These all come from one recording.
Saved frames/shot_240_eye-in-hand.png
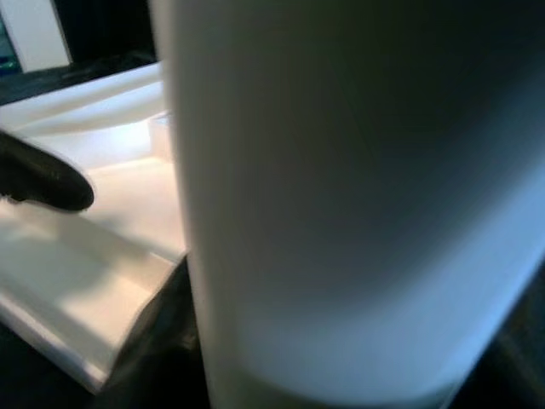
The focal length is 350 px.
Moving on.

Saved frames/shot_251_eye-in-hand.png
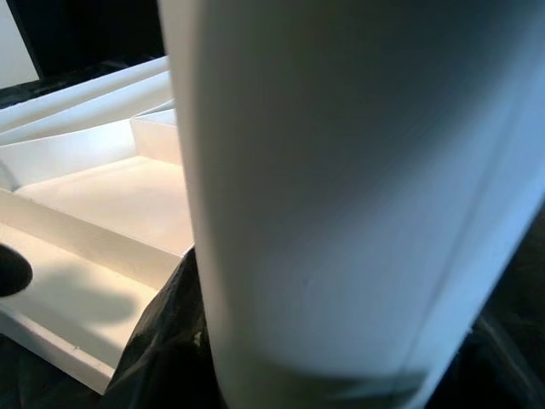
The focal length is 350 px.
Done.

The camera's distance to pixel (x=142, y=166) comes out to 28 centimeters.
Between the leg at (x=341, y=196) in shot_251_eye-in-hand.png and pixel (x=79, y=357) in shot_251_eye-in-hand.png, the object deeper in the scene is pixel (x=79, y=357) in shot_251_eye-in-hand.png.
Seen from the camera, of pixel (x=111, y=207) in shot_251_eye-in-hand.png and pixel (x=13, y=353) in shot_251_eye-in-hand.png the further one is pixel (x=111, y=207) in shot_251_eye-in-hand.png.
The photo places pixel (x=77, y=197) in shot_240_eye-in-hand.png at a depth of 15 centimeters.
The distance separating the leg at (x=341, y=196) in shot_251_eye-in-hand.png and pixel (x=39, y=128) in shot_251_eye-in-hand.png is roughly 33 centimeters.
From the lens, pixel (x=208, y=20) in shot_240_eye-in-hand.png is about 5 centimeters away.
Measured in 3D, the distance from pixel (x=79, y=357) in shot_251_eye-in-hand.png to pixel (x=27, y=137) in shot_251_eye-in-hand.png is 24 centimeters.
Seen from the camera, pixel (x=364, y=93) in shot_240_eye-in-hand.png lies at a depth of 4 centimeters.
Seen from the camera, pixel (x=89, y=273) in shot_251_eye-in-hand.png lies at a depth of 18 centimeters.
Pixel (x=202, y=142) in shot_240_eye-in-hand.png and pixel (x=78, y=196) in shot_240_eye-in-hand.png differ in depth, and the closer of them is pixel (x=202, y=142) in shot_240_eye-in-hand.png.
